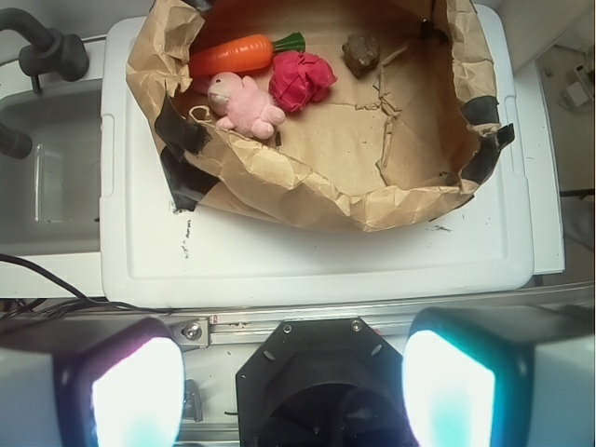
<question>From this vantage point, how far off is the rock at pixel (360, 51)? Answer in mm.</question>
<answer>277</answer>
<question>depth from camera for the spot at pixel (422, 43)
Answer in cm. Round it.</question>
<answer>29</answer>
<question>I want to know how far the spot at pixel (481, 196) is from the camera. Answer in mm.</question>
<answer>277</answer>
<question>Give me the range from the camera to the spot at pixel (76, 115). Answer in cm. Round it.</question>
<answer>32</answer>
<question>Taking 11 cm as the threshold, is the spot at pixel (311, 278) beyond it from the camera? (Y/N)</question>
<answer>Y</answer>
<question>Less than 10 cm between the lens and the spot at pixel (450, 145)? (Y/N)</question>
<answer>N</answer>
